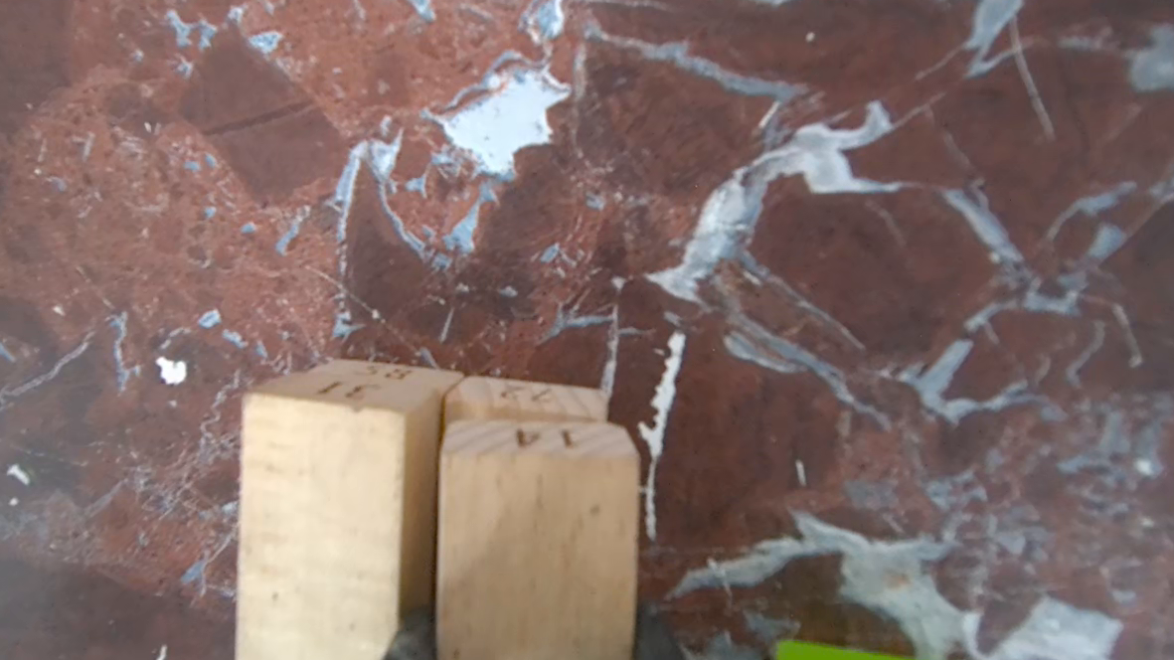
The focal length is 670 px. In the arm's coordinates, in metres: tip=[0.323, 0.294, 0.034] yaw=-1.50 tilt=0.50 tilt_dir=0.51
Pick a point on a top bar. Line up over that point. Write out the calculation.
Top bar: at (535, 542)
Where the gripper would land: (515, 638)
Gap right in the image ≈ 0.005 m
Gap up in the image ≈ 0.017 m
Image right, in the arm's axes = (cos(yaw), sin(yaw)) = (cos(-1.50), sin(-1.50)) = (0.071, -0.997)
Image up, in the arm's axes = (-sin(yaw), cos(yaw)) = (0.997, 0.071)
Move = gap right * image right + gap up * image up = 0.005 * (0.071, -0.997) + 0.017 * (0.997, 0.071) = (0.017, -0.004) m
Target = tip + move = (0.323, 0.294) + (0.017, -0.004) = (0.340, 0.290) m
Distance to move = sqrt(0.017^2 + (-0.004)^2) = 0.017 m
Already lined up (within 0.02 m)? 0.017 < 0.02, so yes
